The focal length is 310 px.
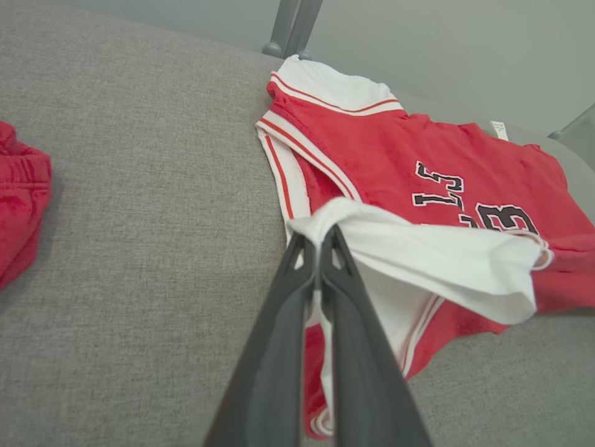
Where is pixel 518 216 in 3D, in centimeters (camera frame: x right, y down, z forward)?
(23.3, -0.7, 30.8)

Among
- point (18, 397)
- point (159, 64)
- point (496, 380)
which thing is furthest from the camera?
point (159, 64)

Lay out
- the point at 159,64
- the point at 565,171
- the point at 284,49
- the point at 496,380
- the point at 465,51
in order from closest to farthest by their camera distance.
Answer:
the point at 496,380
the point at 159,64
the point at 565,171
the point at 284,49
the point at 465,51

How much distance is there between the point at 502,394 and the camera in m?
0.205

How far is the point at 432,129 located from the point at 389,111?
0.213 ft

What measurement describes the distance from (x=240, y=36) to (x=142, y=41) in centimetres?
38.2

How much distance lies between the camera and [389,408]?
5.5 cm

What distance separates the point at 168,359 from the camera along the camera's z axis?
5.97 inches

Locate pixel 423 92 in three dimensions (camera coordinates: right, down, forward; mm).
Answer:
(331, -347, 773)

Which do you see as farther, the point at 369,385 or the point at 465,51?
the point at 465,51

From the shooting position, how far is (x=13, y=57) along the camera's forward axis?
0.713 feet

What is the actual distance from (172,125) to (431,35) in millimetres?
670

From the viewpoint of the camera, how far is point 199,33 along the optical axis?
58.0 centimetres

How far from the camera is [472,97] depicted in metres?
0.813

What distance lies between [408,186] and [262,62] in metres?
0.208

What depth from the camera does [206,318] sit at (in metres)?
0.166

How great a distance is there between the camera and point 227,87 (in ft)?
0.894

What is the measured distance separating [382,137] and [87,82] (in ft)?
0.825

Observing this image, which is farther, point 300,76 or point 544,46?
point 544,46

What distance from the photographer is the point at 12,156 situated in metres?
0.138

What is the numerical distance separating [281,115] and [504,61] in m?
0.782

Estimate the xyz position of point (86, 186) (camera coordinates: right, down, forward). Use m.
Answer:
(-0.125, -0.022, 0.180)

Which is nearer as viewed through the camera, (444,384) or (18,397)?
(18,397)
